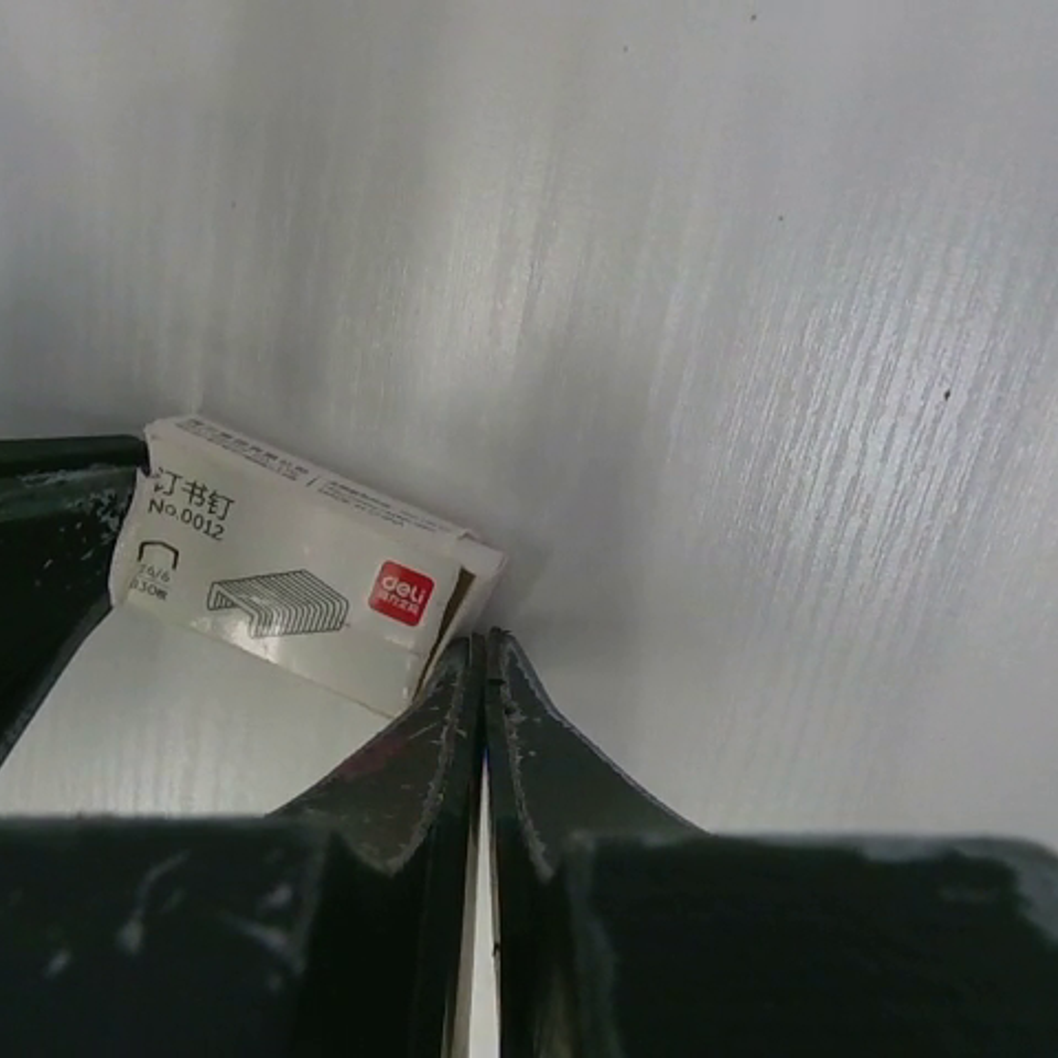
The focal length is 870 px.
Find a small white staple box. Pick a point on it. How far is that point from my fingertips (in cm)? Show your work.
Where the fingertips would meet: pixel (485, 653), depth ≈ 14.9 cm
Small white staple box: pixel (250, 545), depth ≈ 13.4 cm
Forward = object depth - fingertip depth = 13.4 - 14.9 = -1.5 cm
Right of the fingertips ≈ -3.6 cm
Down from the fingertips ≈ -1.9 cm
Total distance = √(forward² + right² + down²) = √((-1.5)² + (-3.6)² + (-1.9)²) = 4.3 cm
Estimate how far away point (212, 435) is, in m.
0.14
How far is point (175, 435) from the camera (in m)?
0.13
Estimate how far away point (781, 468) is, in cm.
13.3
